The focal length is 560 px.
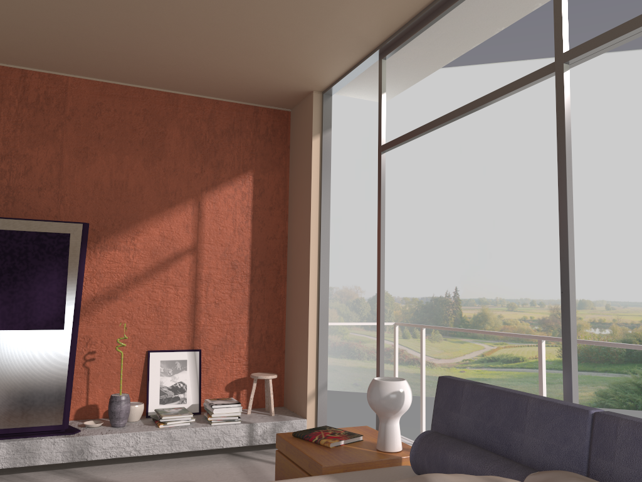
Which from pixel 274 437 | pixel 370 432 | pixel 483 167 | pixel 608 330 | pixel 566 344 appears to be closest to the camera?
pixel 566 344

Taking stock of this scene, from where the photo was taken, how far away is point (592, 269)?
776 inches

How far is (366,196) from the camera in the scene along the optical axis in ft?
72.9

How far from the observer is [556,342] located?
1978 centimetres

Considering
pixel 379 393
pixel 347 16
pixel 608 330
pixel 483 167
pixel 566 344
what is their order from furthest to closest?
pixel 483 167
pixel 608 330
pixel 347 16
pixel 379 393
pixel 566 344

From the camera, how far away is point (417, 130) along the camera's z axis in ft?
12.0

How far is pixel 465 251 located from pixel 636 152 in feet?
22.4

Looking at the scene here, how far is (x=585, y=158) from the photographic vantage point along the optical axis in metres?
20.1

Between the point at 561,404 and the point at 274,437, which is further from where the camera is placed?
the point at 274,437

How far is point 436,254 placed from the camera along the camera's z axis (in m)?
21.2

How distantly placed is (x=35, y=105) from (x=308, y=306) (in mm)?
2835

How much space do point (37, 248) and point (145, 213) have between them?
980 millimetres

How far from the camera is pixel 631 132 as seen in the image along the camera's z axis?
19795mm

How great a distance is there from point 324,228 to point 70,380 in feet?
7.72

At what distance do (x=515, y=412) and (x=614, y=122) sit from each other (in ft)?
68.9

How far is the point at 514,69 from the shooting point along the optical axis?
2115 centimetres

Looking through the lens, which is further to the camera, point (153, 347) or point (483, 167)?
point (483, 167)

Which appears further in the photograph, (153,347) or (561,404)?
(153,347)

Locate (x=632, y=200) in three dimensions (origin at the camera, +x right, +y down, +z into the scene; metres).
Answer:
(10.98, -1.42, 19.57)

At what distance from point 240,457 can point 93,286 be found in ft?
6.15

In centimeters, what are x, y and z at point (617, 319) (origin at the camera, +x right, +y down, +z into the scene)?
(1031, 271, 1931)

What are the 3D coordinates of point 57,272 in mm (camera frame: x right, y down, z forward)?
(-1994, 239, 4205)

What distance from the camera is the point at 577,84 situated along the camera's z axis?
20.5 meters
